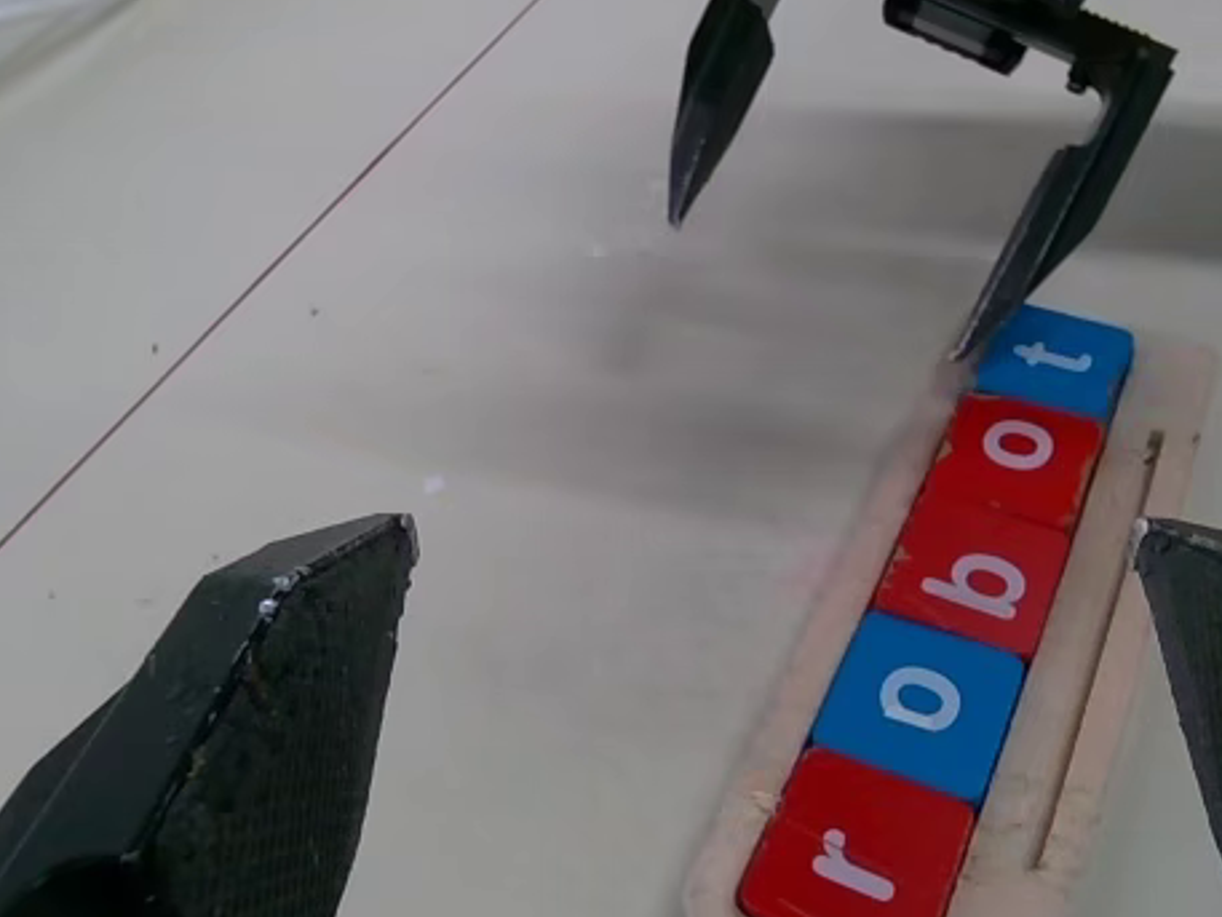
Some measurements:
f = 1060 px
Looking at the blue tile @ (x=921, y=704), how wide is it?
3.0 centimeters
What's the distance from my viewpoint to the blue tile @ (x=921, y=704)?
18.7 centimeters
